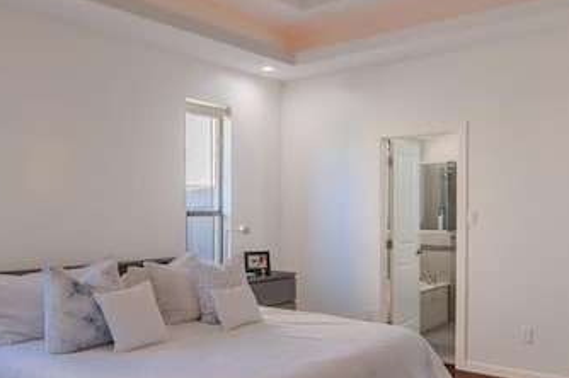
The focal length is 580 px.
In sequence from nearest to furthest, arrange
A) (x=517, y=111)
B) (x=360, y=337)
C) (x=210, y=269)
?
(x=360, y=337)
(x=210, y=269)
(x=517, y=111)

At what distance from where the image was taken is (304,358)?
2.76m

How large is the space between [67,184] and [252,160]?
2.05 metres

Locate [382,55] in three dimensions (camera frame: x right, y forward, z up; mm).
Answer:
(845, 5085, 1154)

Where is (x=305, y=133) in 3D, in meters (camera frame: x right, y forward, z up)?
(0.21, 5.90, 0.56)

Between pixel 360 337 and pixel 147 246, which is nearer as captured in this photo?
pixel 360 337

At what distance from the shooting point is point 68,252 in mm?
4119

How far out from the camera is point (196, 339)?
123 inches

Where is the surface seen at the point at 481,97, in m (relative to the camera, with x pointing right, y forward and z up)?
(1.61, 4.81, 0.74)

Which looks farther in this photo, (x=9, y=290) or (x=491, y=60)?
(x=491, y=60)

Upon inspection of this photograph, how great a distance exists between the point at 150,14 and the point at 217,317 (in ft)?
7.16

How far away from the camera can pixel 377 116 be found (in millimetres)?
5410

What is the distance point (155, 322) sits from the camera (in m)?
3.09

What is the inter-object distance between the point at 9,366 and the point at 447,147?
541 cm

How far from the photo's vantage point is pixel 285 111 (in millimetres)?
6070

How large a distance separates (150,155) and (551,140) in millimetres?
3137

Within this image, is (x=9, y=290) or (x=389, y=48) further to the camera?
(x=389, y=48)

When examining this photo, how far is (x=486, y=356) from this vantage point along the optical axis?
4720 mm

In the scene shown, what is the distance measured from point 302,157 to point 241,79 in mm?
1008

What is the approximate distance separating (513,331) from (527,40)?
228cm

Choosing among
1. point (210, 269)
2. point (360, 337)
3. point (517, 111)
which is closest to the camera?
point (360, 337)

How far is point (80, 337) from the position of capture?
292 cm

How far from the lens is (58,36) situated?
410 centimetres
